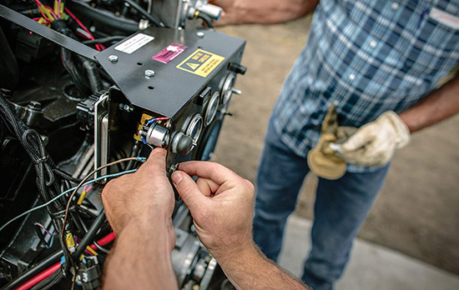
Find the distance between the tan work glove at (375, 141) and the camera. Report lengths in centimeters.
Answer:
The depth is 95 centimeters.
